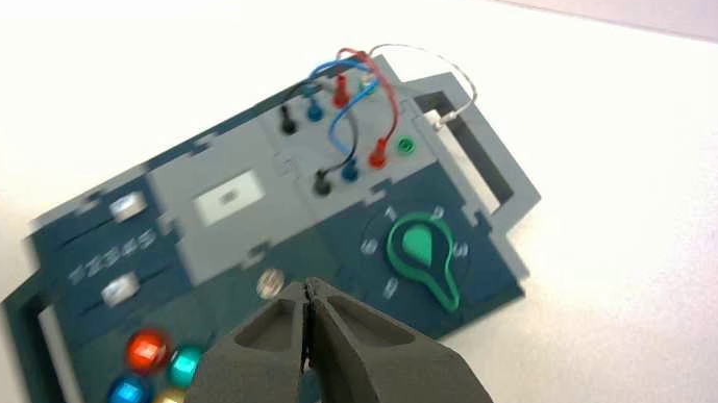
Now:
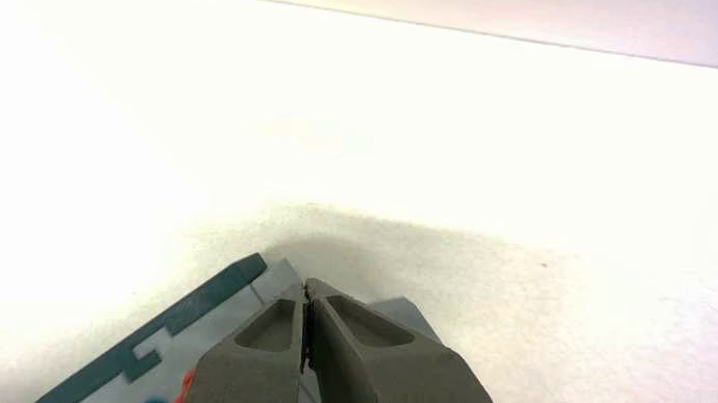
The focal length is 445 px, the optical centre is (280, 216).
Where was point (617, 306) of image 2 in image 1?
[575, 153]
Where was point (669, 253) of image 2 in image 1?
[608, 126]
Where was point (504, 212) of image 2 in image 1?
[506, 97]
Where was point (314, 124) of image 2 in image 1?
[395, 44]
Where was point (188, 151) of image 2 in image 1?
[319, 52]
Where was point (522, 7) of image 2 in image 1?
out of view
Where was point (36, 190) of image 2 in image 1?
[226, 66]
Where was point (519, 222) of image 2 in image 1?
[515, 103]
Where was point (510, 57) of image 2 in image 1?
[513, 19]
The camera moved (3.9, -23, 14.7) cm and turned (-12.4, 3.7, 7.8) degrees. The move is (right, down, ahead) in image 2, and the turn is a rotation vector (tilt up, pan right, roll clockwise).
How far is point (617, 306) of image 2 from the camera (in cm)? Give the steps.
Match in image 1: (575, 153)
Lens distortion: small
Without the rotation = (575, 153) rotated by (12.4, -3.7, -7.8) degrees = (535, 15)
Disparity in y = 15 - 306 = -291 px
Pixels from centre = 15 - 216 = -201 px
Depth = (focal length * move down - pixels from centre * move ahead) / disparity = (445 * (-23) - (-201) * 14.7) / (-291) = (-10235 - (-2954.7)) / (-291) = -7280.3 / (-291) = 25.0 cm
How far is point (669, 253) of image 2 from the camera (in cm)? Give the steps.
Match in image 1: (608, 126)
Lens distortion: small
Without the rotation = (608, 126) rotated by (12.4, -3.7, -7.8) degrees = (567, -19)
Disparity in y = -19 - 253 = -272 px
Pixels from centre = -19 - 216 = -235 px
Depth = (focal length * move down - pixels from centre * move ahead) / disparity = (445 * (-23) - (-235) * 14.7) / (-272) = (-10235 - (-3454.5)) / (-272) = -6780.5 / (-272) = 24.9 cm
